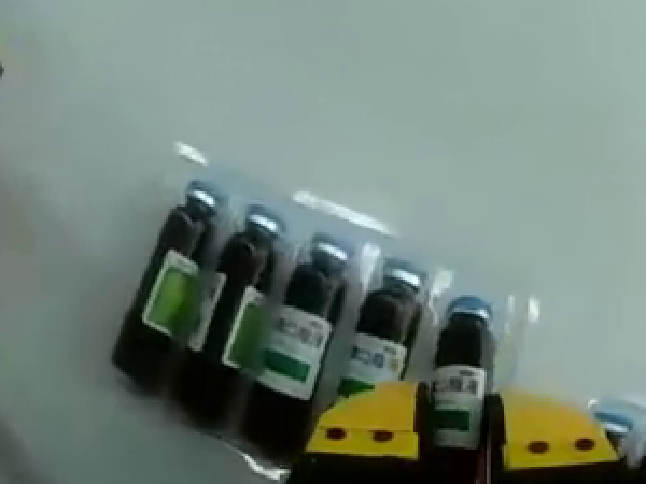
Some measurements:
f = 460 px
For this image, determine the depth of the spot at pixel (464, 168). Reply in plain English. The spot at pixel (464, 168) sits 169 mm from the camera.
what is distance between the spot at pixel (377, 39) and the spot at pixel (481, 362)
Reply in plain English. The vector from the spot at pixel (377, 39) to the spot at pixel (481, 362) has a length of 147 mm.
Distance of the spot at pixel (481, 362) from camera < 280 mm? Yes.
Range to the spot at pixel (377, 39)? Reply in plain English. The distance between the camera and the spot at pixel (377, 39) comes out to 192 mm.
